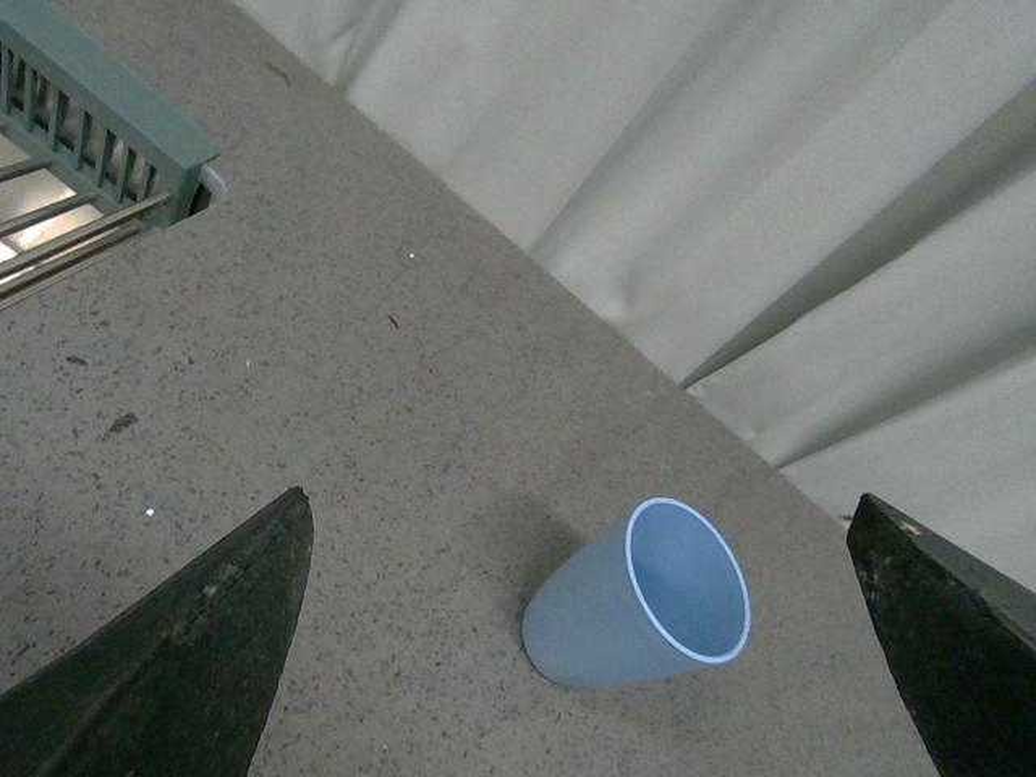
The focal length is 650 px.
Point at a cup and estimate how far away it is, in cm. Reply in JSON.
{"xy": [645, 606], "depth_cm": 27.4}
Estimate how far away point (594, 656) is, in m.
0.306
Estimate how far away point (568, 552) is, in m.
0.410
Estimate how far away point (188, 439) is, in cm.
30.9
